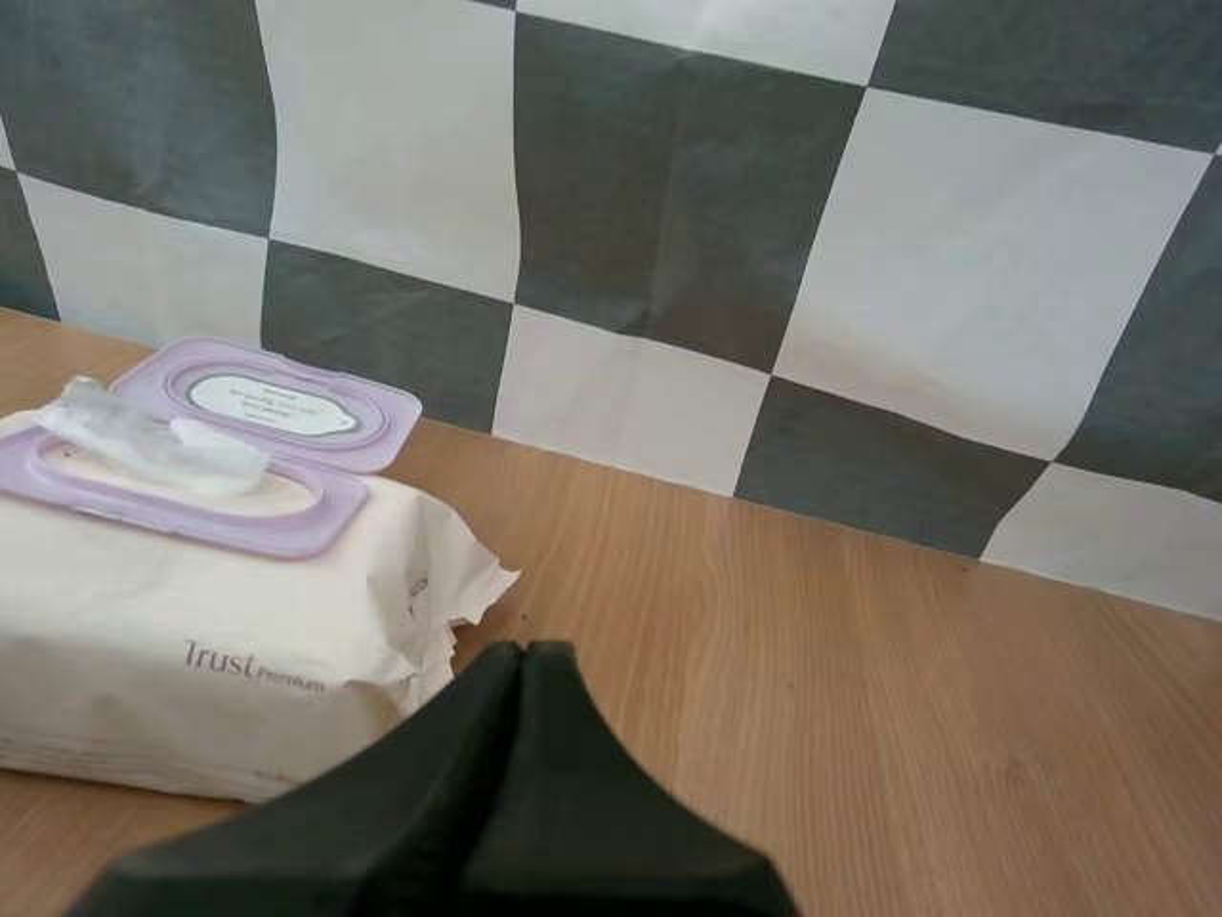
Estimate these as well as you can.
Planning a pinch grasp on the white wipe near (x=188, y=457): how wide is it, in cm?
Something like 2.0 centimetres.

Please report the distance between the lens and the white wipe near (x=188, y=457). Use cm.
It's roughly 24.9 centimetres from the lens.

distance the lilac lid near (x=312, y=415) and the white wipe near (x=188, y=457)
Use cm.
Roughly 7.2 centimetres in a straight line.

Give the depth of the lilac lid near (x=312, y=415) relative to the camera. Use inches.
The depth is 12.5 inches.

